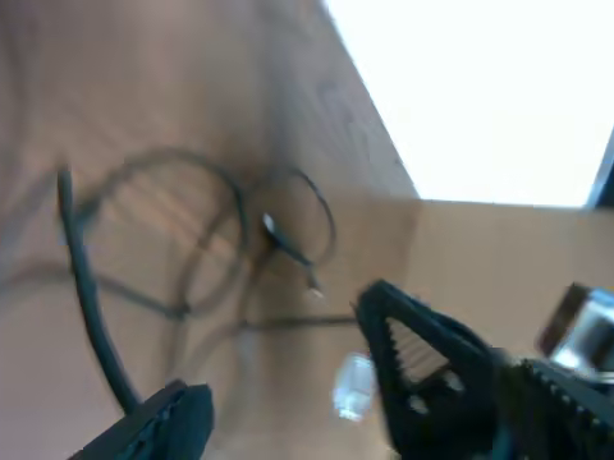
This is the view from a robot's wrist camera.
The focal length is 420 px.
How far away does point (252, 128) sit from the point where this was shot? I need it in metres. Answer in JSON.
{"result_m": 0.434}
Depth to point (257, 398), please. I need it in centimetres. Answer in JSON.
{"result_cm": 51.9}
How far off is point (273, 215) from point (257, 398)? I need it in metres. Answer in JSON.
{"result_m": 0.229}
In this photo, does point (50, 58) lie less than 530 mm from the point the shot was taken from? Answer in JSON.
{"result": true}
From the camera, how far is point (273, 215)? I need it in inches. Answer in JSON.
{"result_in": 19.4}
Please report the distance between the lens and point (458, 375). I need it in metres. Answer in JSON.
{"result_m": 0.187}
